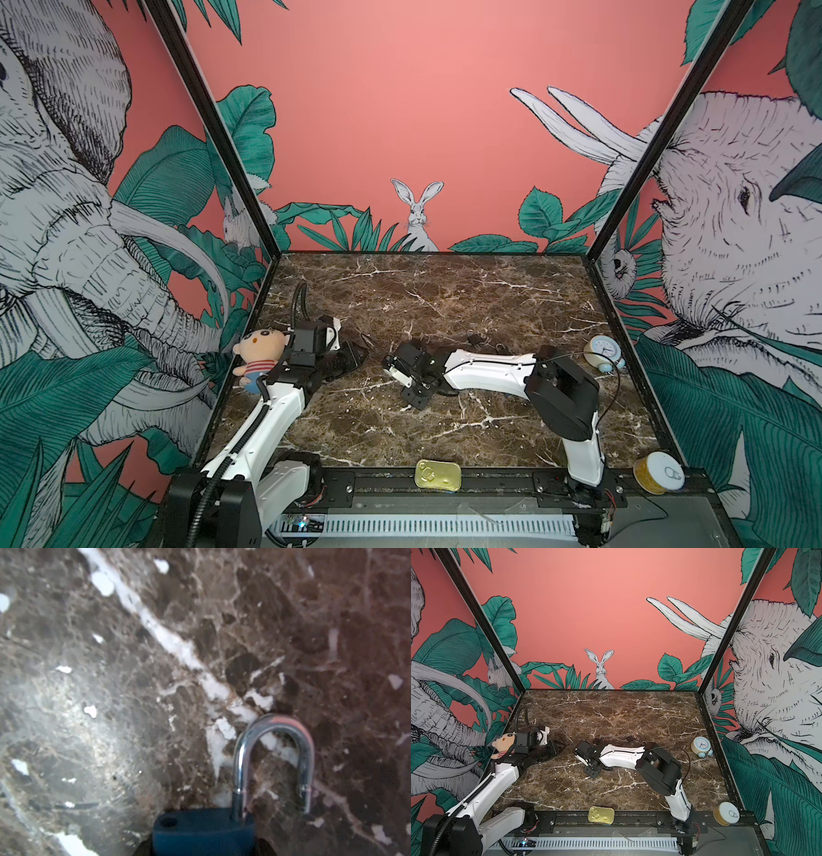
**Seen from my wrist camera, is the shackle located at column 306, row 753 above or below my line, and how far?
A: up 35 mm
B: down 35 mm**
A

**How far should you strafe to line up with the shackle located at column 306, row 753?
A: right 41 mm
B: left 41 mm**
A

**From the tips of the fingers, how far forward along the approach axis is the shackle located at column 306, row 753? I need it in millimetres.**
13 mm

